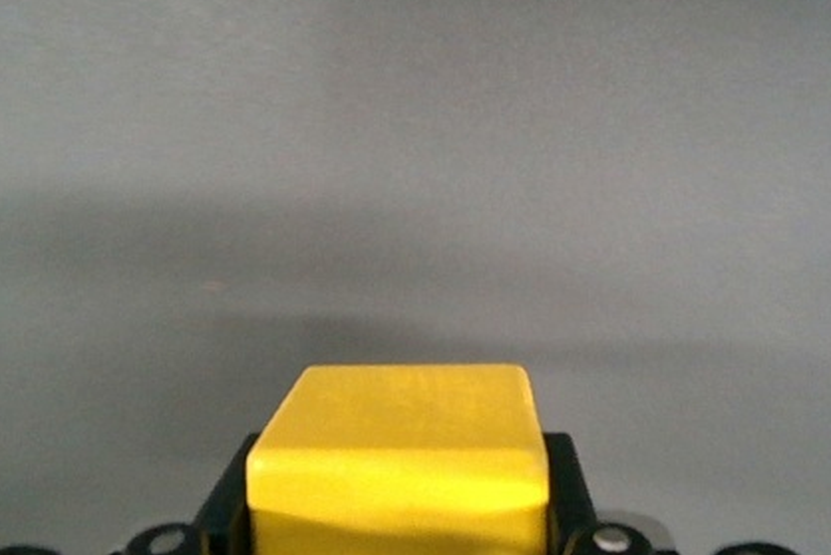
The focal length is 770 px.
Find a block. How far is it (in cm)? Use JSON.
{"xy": [394, 476], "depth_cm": 12.2}
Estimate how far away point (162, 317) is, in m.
0.294
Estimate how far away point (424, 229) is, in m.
0.288
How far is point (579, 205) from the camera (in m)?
0.286
